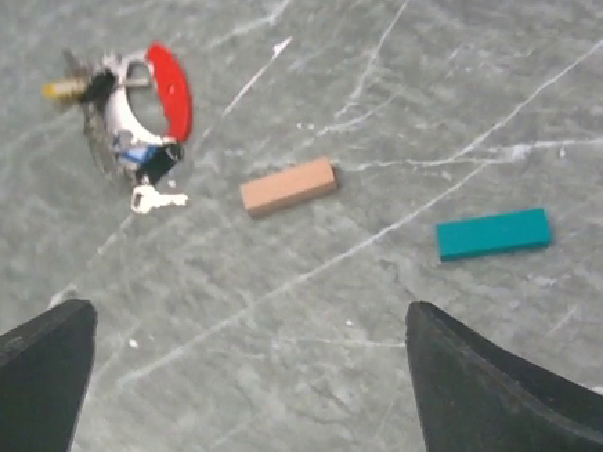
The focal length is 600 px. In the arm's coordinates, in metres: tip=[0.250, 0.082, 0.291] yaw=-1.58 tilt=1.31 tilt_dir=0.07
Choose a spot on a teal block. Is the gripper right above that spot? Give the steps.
Teal block: pixel (486, 235)
Going straight down, the gripper lands at: (383, 436)
Offset right in the image ~ 0.082 m
Offset up in the image ~ 0.131 m
Image right, in the arm's axes = (cos(yaw), sin(yaw)) = (cos(-1.58), sin(-1.58)) = (-0.009, -1.000)
Image up, in the arm's axes = (-sin(yaw), cos(yaw)) = (1.000, -0.009)
Move = offset right * image right + offset up * image up = 0.082 * (-0.009, -1.000) + 0.131 * (1.000, -0.009) = (0.130, -0.083) m
Goal = tip + move = (0.250, 0.082) + (0.130, -0.083) = (0.380, -0.001) m
Length of the move = sqrt(0.130**2 + (-0.083)**2) = 0.154 m
Lined up (within 0.02 m)? 0.154 >= 0.02, so no
